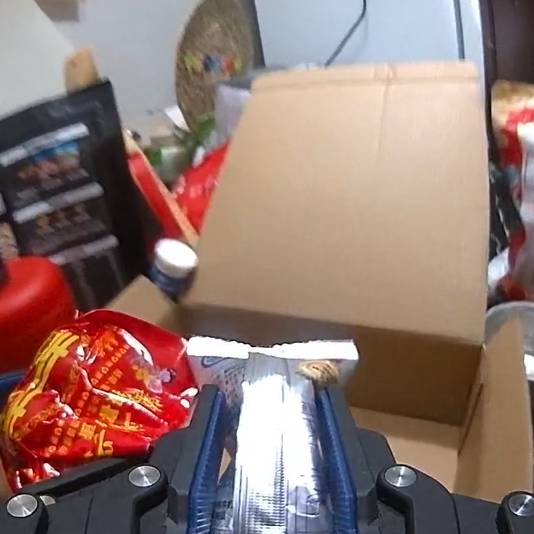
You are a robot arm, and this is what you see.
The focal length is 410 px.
If you trim the photo inward from its left edge, which gets cut off first, the silver foil snack packet @ <275, 500> or the white-capped bottle @ <174, 266>?
Options: the silver foil snack packet | the white-capped bottle
=> the white-capped bottle
Should a planner that only sees the right half of the picture be able to grasp the box @ <348, 206>?
Options: yes | no
=> yes
To keep the part of the box @ <348, 206> in view, which half of the photo should you cover, the right or left?
Options: left | right
=> left
